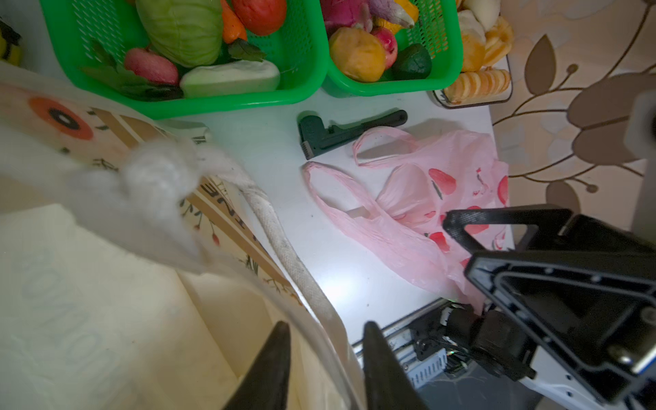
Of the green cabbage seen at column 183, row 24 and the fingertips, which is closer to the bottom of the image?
the fingertips
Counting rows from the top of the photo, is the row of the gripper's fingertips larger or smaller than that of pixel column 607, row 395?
smaller
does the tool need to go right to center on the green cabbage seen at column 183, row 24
no
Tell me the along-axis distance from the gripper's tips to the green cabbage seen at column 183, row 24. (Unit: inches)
9.6 in
